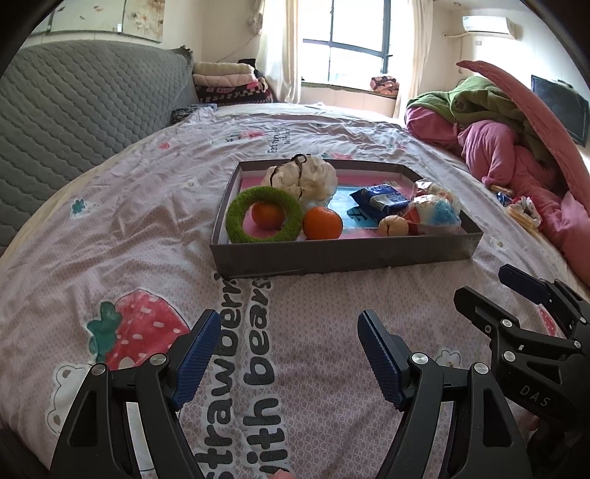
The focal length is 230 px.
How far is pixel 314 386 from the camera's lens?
127 mm

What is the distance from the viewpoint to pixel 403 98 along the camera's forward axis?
7.086 ft

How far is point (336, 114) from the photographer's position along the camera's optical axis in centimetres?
112.1

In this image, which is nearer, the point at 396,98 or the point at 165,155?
the point at 165,155

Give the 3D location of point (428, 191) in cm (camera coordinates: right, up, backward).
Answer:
(17.0, 7.7, -23.9)

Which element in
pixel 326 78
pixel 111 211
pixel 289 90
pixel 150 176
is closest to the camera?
pixel 111 211

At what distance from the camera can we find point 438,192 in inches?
9.12

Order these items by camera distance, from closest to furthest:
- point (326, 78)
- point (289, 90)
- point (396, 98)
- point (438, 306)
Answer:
point (438, 306), point (289, 90), point (396, 98), point (326, 78)

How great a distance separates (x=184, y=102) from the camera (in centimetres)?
115.4

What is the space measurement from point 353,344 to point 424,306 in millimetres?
75

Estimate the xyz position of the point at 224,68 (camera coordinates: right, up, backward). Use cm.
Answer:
(-53.1, 146.7, -130.7)

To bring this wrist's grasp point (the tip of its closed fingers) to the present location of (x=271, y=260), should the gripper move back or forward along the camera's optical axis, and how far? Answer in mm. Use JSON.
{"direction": "forward", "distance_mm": 58}

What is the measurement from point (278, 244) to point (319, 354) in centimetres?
8.9

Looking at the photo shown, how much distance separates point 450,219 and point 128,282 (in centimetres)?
32.0

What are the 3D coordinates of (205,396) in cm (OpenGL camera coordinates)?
(-5.3, -8.9, -11.4)

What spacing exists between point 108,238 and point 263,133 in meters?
0.508

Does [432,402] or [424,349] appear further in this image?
[424,349]

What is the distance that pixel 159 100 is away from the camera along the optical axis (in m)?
0.852

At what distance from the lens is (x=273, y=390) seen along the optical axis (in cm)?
12.4

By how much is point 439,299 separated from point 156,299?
0.242m

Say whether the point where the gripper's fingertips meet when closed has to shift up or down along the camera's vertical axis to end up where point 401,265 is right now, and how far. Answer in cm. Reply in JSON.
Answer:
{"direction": "up", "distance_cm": 2.2}

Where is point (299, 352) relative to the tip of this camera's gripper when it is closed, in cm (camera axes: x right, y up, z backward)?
(0.5, -3.2, -1.3)

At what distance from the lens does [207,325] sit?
9.7 centimetres

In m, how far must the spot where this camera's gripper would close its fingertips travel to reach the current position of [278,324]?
0.033

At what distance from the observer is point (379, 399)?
11.7 centimetres

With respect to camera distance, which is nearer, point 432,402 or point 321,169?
point 432,402

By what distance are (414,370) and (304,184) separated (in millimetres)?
206
